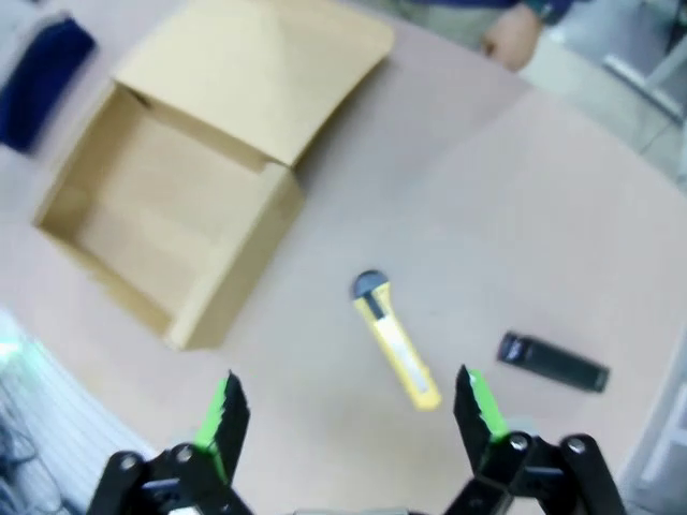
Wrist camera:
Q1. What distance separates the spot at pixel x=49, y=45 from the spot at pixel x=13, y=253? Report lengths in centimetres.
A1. Approx. 30.4 cm

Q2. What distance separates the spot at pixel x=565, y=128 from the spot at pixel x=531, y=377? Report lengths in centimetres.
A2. Approx. 28.6 cm

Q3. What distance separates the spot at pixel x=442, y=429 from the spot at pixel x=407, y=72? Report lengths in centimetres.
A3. Approx. 39.1 cm

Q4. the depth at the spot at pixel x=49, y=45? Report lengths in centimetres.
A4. Approx. 36.5 cm

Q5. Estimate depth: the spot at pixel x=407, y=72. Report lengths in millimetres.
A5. Approx. 412 mm

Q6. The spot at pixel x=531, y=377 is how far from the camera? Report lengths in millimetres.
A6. Approx. 355 mm

